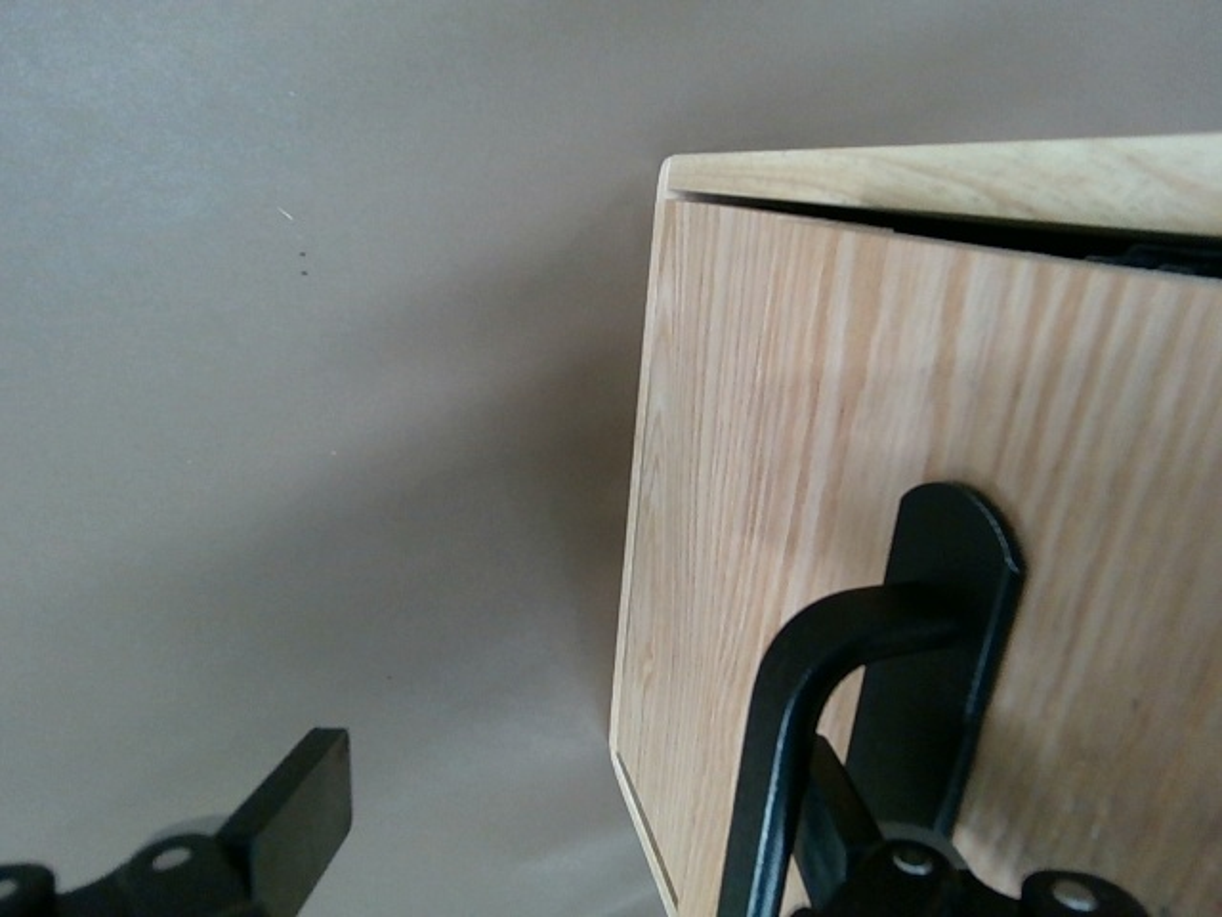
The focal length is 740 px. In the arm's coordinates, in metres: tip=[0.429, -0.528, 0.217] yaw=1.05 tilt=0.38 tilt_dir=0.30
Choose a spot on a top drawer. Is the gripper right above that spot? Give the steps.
Top drawer: at (800, 495)
Going straight down, the gripper lands at: (459, 408)
Gap right in the picture ~ 0.083 m
Gap up in the picture ~ 0.019 m (measured in the arm's xy plane; from this camera angle, the point appears below the landing spot)
Picture right, in the arm's axes = (cos(yaw), sin(yaw)) = (cos(1.05), sin(1.05)) = (0.498, 0.867)
Picture up, in the arm's axes = (-sin(yaw), cos(yaw)) = (-0.867, 0.498)
Move = gap right * picture right + gap up * picture up = 0.083 * (0.498, 0.867) + 0.019 * (-0.867, 0.498) = (0.025, 0.081) m
Target = tip + move = (0.429, -0.528) + (0.025, 0.081) = (0.454, -0.447) m
Length of the move = sqrt(0.025**2 + 0.081**2) = 0.085 m
Lined up (within 0.02 m)? 0.085 >= 0.02, so no
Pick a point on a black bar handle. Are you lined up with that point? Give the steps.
Black bar handle: at (825, 637)
Going straight down, the gripper lands at: (459, 408)
Gap right in the picture ~ 0.046 m
Gap up in the picture ~ 0.028 m (measured in the arm's xy plane; from this camera angle, the point appears below the landing spot)
Picture right, in the arm's axes = (cos(yaw), sin(yaw)) = (cos(1.05), sin(1.05)) = (0.498, 0.867)
Picture up, in the arm's axes = (-sin(yaw), cos(yaw)) = (-0.867, 0.498)
Move = gap right * picture right + gap up * picture up = 0.046 * (0.498, 0.867) + 0.028 * (-0.867, 0.498) = (-0.001, 0.054) m
Target = tip + move = (0.429, -0.528) + (-0.001, 0.054) = (0.428, -0.474) m
Length of the move = sqrt((-0.001)**2 + 0.054**2) = 0.054 m
Lined up (within 0.02 m)? 0.054 >= 0.02, so no
